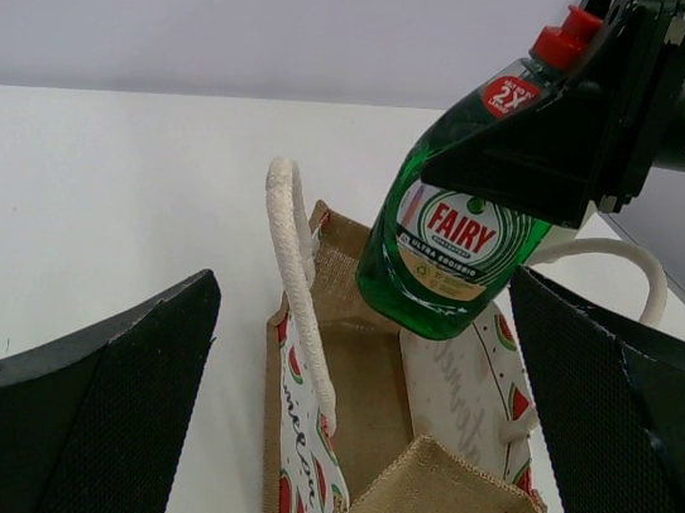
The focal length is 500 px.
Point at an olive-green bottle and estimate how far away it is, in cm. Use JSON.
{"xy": [445, 249], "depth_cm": 26.9}
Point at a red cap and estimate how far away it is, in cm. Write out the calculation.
Pixel: (557, 47)
Endpoints: (547, 63), (584, 10)
Span in pixels = sqrt((584 - 547)^2 + (63 - 10)^2) = 65 px
Actual span: about 2.8 cm
Depth = focal length * actual span / span in pixels = 500 * 2.8 / 65 = 21.5 cm
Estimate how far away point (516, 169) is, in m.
0.233
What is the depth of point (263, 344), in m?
0.433
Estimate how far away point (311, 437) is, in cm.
25.0
